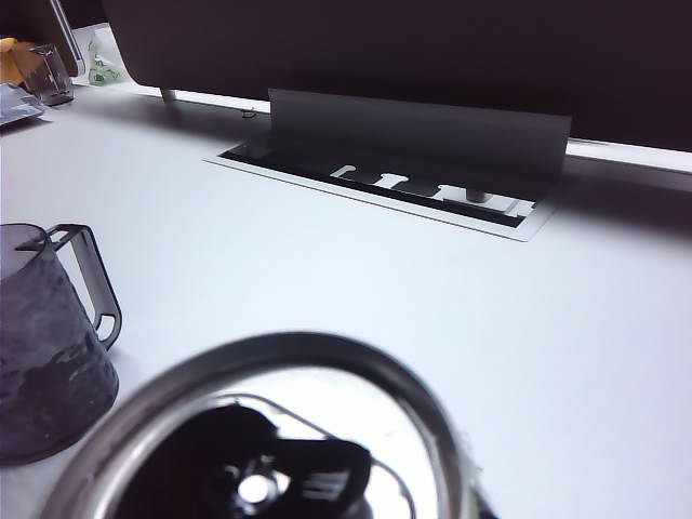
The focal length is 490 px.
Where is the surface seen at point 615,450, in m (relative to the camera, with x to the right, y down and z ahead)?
(0.114, 0.083, 0.213)

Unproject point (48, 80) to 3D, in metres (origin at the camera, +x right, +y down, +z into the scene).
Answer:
(-0.570, -0.333, 0.924)

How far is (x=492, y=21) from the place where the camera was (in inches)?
16.38

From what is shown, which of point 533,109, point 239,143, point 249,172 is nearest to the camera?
point 533,109

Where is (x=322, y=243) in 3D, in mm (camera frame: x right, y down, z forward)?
(-23, -11, 388)

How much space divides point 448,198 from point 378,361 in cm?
19.5

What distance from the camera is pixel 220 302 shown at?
0.339 meters

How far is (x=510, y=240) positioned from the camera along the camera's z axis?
1.176ft

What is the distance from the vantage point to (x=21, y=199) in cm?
54.6

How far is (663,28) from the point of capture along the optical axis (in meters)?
0.343

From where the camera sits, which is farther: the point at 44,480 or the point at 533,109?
the point at 533,109

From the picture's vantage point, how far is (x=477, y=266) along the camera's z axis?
1.108 ft

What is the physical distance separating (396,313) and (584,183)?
225 millimetres

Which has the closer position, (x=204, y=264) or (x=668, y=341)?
(x=668, y=341)

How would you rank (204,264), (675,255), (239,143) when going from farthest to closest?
1. (239,143)
2. (204,264)
3. (675,255)

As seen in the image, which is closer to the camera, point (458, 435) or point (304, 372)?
point (458, 435)

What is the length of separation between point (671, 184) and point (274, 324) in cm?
33.5

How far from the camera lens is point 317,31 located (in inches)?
21.35

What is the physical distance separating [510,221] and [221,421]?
0.254 m

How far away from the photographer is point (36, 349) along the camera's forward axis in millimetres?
226

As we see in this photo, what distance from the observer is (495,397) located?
9.61 inches

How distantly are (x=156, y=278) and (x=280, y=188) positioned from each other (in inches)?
6.31

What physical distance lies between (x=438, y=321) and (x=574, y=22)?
0.262 metres
